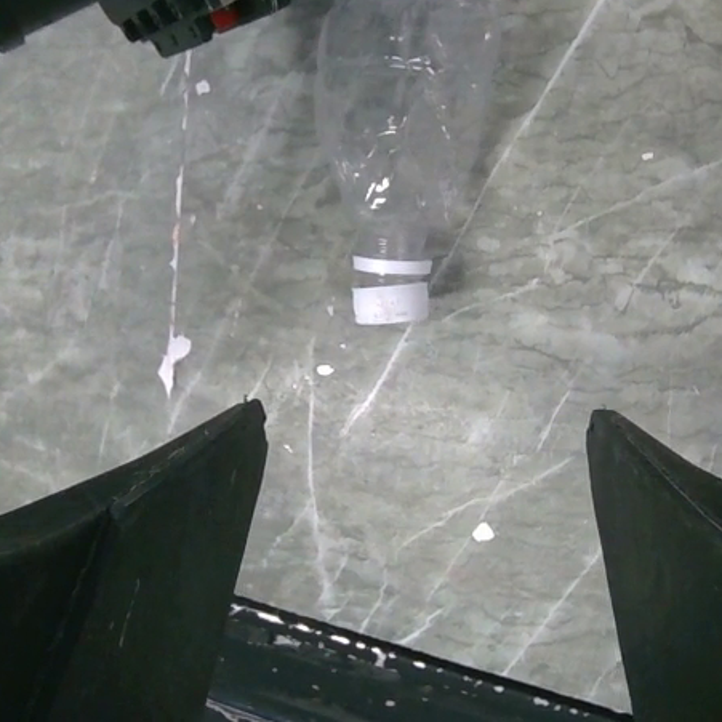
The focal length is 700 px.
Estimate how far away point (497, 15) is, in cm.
28.2
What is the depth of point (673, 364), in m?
0.29
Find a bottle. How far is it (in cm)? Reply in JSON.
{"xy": [410, 24], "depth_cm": 29.2}
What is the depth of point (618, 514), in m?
0.12
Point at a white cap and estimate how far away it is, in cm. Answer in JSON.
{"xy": [393, 304], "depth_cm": 30.6}
